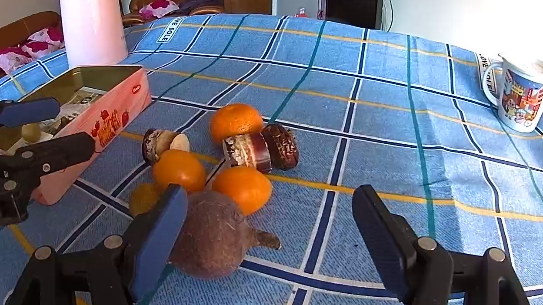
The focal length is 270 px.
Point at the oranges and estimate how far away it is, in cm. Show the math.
Pixel: (237, 124)
Edge pixels: (209, 129), (259, 113)
Size in pixels = √((259 − 209)² + (129 − 113)²) = 52 px
Actual size ≈ 4.6 cm
Distance = focal length × actual size / size in pixels = 270 × 4.6 / 52 = 23.9 cm
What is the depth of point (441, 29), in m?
1.153
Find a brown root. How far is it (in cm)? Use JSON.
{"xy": [213, 235], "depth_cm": 11.5}
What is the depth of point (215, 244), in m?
0.114
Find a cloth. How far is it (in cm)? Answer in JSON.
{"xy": [396, 122], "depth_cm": 27.5}
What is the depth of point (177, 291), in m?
0.122
